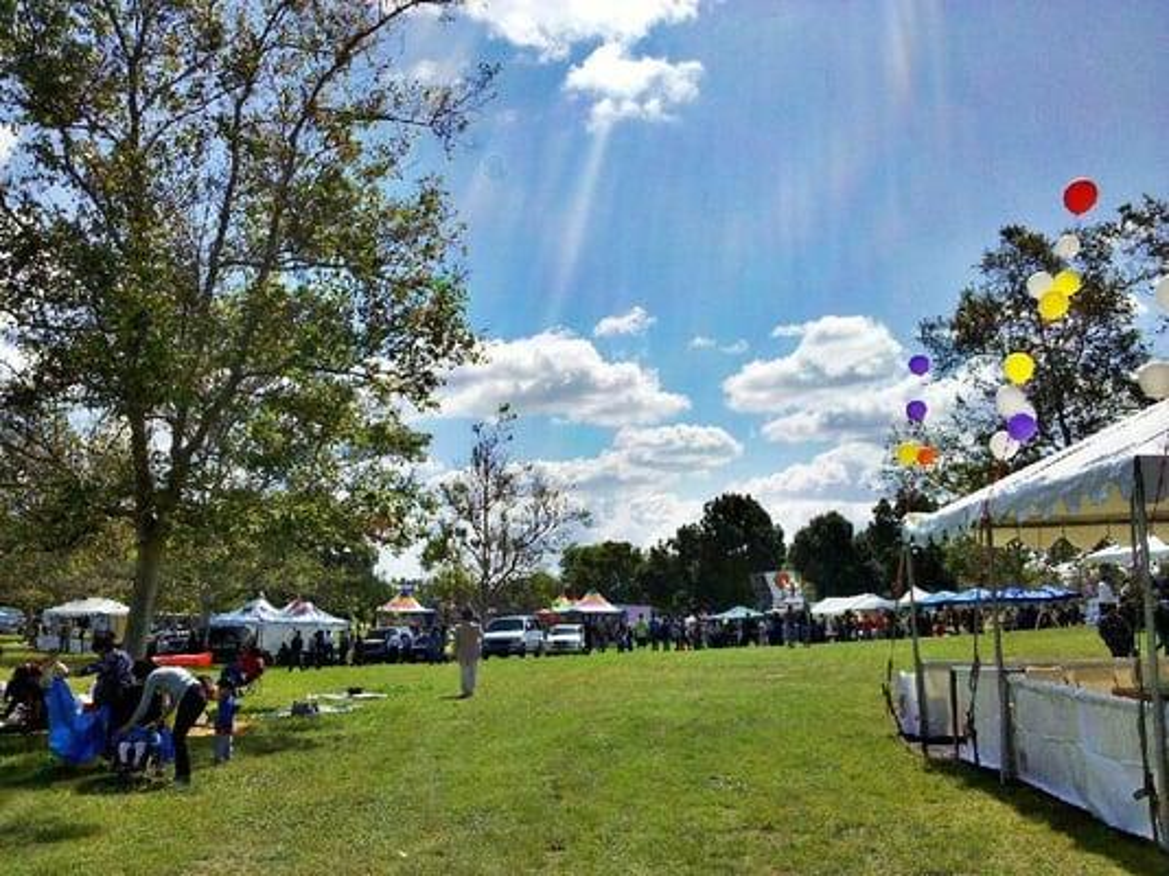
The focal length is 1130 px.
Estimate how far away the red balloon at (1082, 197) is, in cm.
854.7
